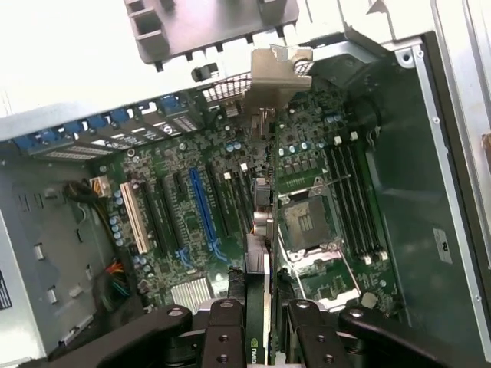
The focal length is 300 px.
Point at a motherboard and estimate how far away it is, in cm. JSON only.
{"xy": [181, 201], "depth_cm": 36.7}
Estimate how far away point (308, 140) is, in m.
0.365
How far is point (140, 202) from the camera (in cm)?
36.6
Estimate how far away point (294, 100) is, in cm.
36.3
